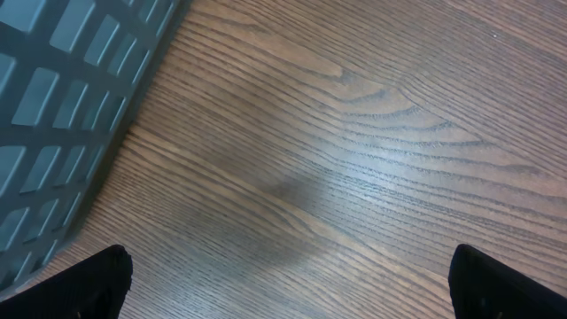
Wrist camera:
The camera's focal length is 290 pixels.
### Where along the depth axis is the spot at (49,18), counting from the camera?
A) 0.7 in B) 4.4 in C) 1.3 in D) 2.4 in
B

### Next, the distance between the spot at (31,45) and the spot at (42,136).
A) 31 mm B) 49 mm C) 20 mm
B

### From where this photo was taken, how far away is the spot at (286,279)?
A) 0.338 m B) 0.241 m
B

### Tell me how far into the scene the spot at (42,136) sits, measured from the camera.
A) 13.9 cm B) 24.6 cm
A

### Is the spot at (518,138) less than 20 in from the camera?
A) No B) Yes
B

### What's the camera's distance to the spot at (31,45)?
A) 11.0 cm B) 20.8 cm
A

